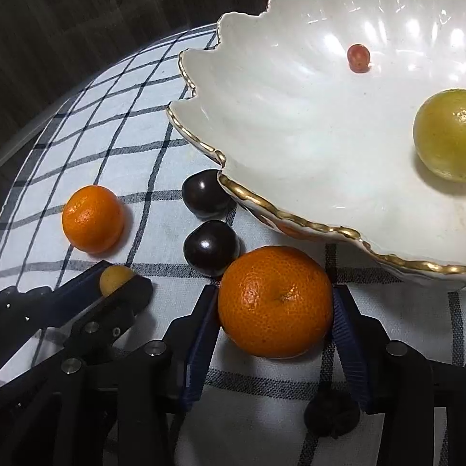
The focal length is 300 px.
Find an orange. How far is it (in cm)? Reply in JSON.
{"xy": [274, 298], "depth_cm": 10.1}
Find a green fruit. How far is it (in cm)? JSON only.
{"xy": [456, 132], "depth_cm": 11.1}
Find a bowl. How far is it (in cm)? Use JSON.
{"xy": [312, 145], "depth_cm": 17.4}
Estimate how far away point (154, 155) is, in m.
0.212
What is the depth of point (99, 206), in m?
0.156
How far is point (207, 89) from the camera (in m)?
0.158
